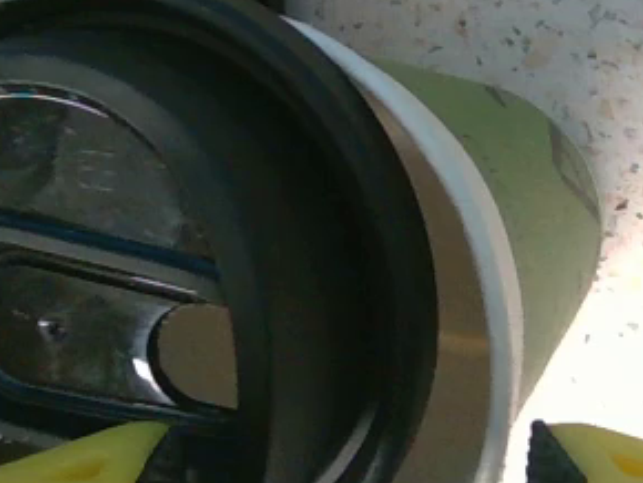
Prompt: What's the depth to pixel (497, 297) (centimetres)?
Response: 10.0 cm

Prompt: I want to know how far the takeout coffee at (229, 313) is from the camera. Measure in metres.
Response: 0.089 m

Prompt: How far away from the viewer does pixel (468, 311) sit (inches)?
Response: 4.1 in

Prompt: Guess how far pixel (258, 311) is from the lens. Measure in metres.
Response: 0.088 m

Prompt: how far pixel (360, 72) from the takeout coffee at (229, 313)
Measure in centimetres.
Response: 3.4 cm

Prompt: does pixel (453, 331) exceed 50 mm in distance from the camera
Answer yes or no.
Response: Yes

